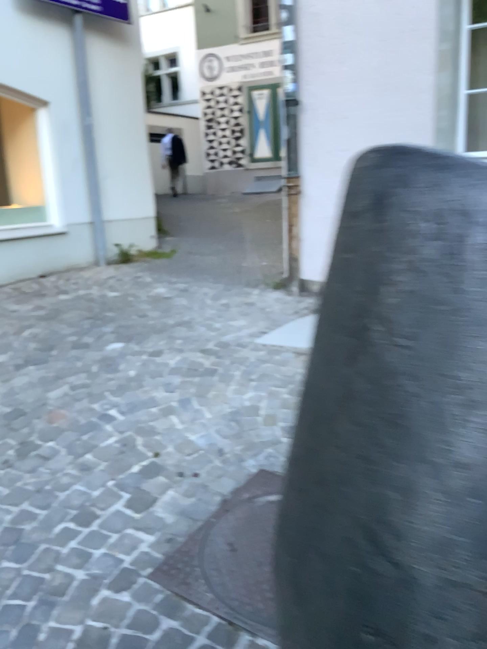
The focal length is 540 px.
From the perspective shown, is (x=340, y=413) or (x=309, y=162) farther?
(x=309, y=162)

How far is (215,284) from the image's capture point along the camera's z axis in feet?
15.3

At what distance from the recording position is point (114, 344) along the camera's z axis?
326 cm

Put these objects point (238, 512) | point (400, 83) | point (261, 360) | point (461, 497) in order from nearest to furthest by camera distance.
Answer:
1. point (461, 497)
2. point (238, 512)
3. point (261, 360)
4. point (400, 83)

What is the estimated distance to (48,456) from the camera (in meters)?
2.20

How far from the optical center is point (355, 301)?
682mm

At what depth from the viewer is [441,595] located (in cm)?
56

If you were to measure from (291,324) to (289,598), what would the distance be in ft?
9.03

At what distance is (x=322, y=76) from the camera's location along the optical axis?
3957mm

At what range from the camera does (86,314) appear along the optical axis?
388 centimetres

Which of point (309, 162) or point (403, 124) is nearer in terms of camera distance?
point (403, 124)

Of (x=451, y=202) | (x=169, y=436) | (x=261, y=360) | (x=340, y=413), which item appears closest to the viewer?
(x=451, y=202)

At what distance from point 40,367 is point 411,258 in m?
2.72

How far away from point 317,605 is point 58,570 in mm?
1202

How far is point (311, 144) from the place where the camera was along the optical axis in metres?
4.16

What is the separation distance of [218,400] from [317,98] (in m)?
2.55

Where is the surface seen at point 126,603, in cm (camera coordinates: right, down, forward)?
(-32, 80, 151)

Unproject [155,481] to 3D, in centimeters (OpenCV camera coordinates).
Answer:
(-33, 62, 204)

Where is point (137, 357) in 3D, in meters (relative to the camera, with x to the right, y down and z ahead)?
(-0.60, 0.23, 3.08)

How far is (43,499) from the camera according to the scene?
1944 millimetres

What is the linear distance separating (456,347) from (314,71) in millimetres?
3881

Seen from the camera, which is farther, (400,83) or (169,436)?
(400,83)

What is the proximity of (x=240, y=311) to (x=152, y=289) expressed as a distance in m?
1.05
